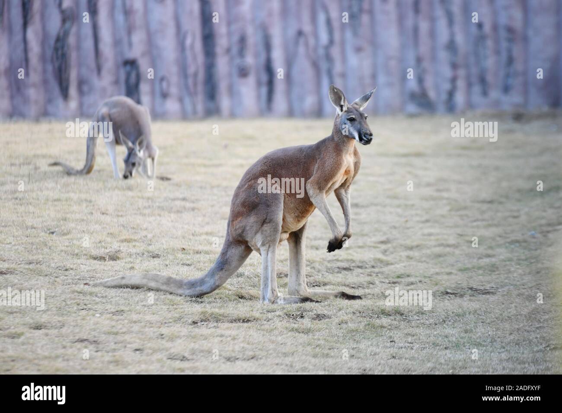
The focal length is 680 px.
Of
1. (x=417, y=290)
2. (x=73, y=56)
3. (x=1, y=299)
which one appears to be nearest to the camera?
(x=1, y=299)

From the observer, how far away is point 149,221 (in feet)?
22.6

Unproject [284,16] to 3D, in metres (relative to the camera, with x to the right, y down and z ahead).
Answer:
(0.06, -3.31, 11.93)

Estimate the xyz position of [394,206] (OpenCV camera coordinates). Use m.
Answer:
(1.42, 0.00, 8.55)

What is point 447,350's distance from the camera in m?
4.40

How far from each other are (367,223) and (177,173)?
2683mm

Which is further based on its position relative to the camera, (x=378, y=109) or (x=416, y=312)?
(x=378, y=109)

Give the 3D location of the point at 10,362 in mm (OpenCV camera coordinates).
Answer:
(-1473, 850, 3721)

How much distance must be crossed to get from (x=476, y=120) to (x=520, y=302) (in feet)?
22.8

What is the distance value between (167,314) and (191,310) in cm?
19

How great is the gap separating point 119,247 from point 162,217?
1033 mm

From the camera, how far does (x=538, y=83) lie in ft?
40.0

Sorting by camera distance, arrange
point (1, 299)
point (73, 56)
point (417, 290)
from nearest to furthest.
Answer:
1. point (1, 299)
2. point (417, 290)
3. point (73, 56)

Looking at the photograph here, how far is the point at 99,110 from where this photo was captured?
8.38 meters

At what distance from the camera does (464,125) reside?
38.1ft

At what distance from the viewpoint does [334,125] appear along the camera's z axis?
5.16 metres

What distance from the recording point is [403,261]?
21.8 feet

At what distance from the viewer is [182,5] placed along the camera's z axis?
11320 mm

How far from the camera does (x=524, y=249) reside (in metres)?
7.12

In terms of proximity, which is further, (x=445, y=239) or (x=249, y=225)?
(x=445, y=239)

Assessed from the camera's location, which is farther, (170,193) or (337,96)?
(170,193)

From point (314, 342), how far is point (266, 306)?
64cm

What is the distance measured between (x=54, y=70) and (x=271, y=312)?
7.13m
